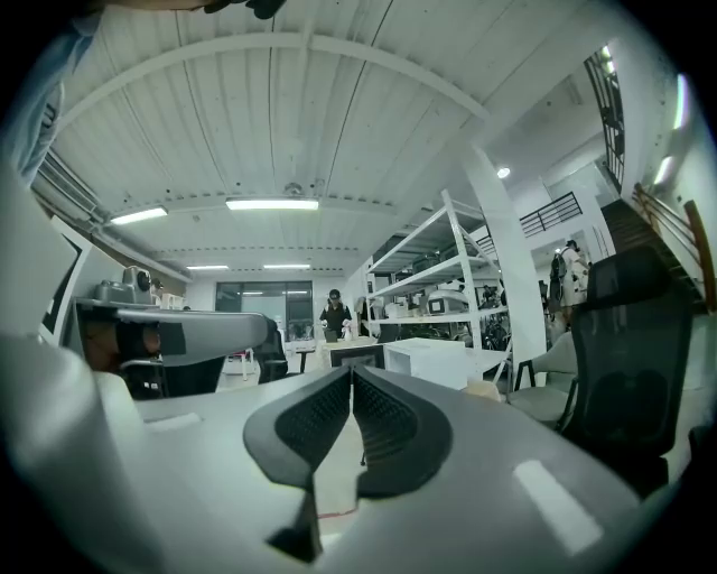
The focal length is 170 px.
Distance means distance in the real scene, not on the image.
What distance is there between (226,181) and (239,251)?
236.5cm

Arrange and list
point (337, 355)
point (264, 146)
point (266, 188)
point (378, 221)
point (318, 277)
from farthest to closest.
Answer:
1. point (318, 277)
2. point (378, 221)
3. point (266, 188)
4. point (264, 146)
5. point (337, 355)

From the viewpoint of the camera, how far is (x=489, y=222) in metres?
1.197

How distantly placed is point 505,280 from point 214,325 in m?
1.634

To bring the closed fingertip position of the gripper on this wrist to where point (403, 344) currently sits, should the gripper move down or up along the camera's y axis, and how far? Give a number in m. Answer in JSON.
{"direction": "down", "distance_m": 0.310}

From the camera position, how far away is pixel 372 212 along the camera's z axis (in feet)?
8.336

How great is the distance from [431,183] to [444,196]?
1225 mm

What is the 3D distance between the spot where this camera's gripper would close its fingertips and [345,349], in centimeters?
96.7

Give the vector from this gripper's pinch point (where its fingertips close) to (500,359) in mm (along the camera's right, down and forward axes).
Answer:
(1130, 542, 916)

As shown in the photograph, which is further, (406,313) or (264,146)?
(406,313)

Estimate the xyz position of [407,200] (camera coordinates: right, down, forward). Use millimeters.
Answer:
(818, -1369, 2537)

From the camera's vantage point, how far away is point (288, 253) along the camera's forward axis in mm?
4044

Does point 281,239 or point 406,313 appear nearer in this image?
point 406,313

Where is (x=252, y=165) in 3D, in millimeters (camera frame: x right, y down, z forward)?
(-1225, -1386, 1545)

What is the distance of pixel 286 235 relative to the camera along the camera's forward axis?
3.372m

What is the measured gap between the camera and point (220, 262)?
3831 millimetres

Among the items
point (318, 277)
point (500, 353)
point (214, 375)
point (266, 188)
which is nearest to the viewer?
point (214, 375)

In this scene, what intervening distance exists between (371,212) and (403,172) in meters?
0.788

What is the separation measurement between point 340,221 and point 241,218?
1789 mm

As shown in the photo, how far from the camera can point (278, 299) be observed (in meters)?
4.924

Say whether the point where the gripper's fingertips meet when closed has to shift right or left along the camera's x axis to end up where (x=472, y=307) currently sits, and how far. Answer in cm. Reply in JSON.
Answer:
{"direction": "right", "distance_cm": 76.8}

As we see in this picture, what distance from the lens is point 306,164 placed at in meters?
1.703

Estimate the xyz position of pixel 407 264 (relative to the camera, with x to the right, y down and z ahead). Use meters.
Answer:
(0.787, -0.309, 2.583)

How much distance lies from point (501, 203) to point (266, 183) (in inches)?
102.38

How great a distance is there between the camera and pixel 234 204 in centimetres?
164.7

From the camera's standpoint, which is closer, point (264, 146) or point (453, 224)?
point (453, 224)

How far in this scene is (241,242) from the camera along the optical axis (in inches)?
131.30
